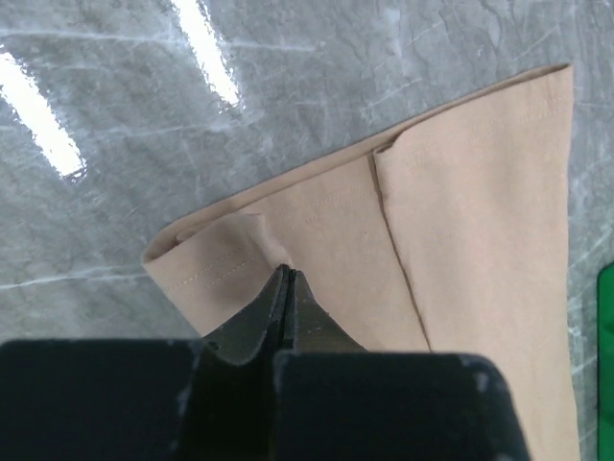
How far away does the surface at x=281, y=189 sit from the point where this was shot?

19.3 centimetres

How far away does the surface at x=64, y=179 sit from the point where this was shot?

16.1 centimetres

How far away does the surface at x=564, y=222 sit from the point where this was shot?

26.9 centimetres

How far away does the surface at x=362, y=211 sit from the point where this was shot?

21.4 centimetres

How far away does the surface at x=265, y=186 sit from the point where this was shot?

19.0 centimetres

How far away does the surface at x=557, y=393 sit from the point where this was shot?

34.7 centimetres

